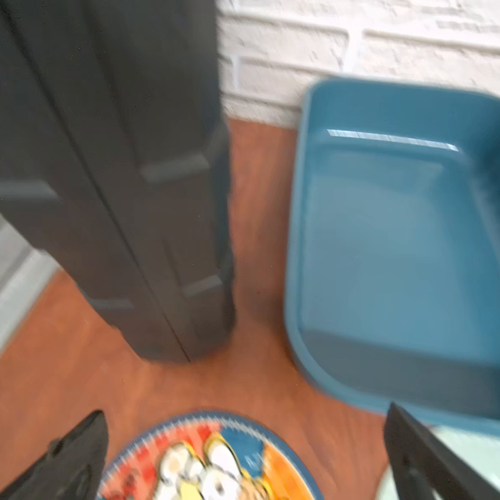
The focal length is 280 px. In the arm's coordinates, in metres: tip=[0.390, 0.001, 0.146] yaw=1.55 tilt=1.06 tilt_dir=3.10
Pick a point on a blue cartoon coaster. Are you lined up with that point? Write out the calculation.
Blue cartoon coaster: pixel (214, 468)
Spot straight below the gripper: (240, 437)
Gap right in the image ≈ -0.019 m
Gap up in the image ≈ -0.017 m
Image right, in the arm's axes = (cos(yaw), sin(yaw)) = (cos(1.55), sin(1.55)) = (0.021, 1.000)
Image up, in the arm's axes = (-sin(yaw), cos(yaw)) = (-1.000, 0.021)
Move = gap right × image right + gap up × image up = -0.019 × (0.021, 1.000) + (-0.017) × (-1.000, 0.021) = (0.017, -0.019) m
New position = tip + move = (0.390, 0.001) + (0.017, -0.019) = (0.407, -0.018) m
Length of the move = √(0.017² + (-0.019)²) = 0.025 m
Lined up (within 0.02 m)? 0.025 ≥ 0.02, so no
